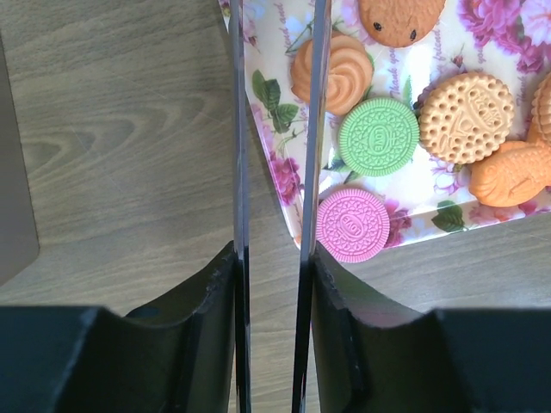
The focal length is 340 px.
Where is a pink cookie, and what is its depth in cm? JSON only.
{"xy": [353, 225], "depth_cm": 19.9}
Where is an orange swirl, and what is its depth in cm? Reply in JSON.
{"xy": [333, 75], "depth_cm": 16.8}
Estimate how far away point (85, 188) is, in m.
0.213
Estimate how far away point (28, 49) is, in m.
0.182
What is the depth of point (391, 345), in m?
0.046
